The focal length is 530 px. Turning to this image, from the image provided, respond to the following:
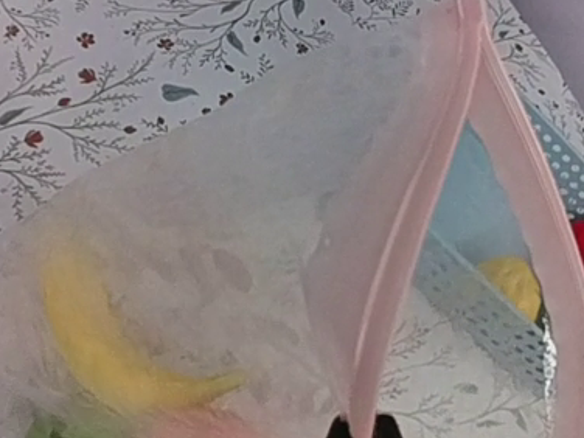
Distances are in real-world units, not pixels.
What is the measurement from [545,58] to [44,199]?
66.1 centimetres

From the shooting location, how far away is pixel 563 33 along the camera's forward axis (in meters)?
0.70

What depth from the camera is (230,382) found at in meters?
0.31

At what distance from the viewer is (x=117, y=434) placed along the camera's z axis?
29.3cm

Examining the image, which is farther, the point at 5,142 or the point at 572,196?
the point at 572,196

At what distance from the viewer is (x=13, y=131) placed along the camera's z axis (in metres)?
0.38

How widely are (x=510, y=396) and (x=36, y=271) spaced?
1.334ft

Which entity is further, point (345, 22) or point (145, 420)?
point (345, 22)

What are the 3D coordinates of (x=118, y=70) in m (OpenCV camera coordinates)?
(-0.153, -0.125, 0.434)

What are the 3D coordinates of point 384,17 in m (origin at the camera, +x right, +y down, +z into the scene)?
(0.105, -0.233, 0.577)

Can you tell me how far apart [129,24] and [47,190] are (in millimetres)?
180

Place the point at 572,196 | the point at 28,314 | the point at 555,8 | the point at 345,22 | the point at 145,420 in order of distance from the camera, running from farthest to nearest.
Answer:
the point at 555,8, the point at 345,22, the point at 572,196, the point at 28,314, the point at 145,420

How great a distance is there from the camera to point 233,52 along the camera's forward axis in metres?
0.48

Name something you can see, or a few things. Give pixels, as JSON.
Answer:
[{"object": "pale pink zipper strip", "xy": [406, 267]}, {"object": "yellow banana", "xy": [103, 337]}]

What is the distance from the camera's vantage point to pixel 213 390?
30.5cm

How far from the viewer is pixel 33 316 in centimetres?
33.0

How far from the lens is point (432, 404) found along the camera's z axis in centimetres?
41.3

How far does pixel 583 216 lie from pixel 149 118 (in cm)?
44.7
